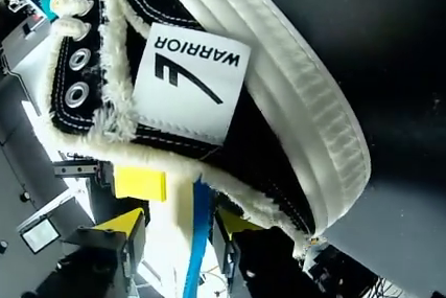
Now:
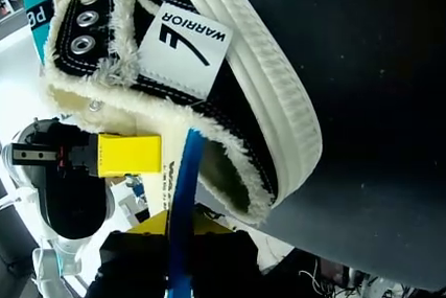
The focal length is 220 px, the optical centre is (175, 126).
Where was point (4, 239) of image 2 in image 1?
[68, 231]
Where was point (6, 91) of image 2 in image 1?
hidden
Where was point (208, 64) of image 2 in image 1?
[220, 101]
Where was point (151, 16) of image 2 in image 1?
[144, 43]
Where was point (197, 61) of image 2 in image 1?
[207, 98]
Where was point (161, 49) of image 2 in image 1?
[159, 89]
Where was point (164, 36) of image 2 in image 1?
[160, 70]
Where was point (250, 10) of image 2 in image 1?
[271, 9]
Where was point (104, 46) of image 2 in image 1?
[98, 93]
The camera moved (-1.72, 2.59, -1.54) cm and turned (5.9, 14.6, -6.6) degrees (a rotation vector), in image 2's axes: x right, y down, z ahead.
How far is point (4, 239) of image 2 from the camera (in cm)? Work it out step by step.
Match in image 1: (68, 231)
Lens distortion: too large to triangulate
Depth ≈ 206.7 cm
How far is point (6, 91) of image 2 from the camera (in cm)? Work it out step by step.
Match in image 1: hidden, so can't triangulate
Depth ≈ 248.1 cm
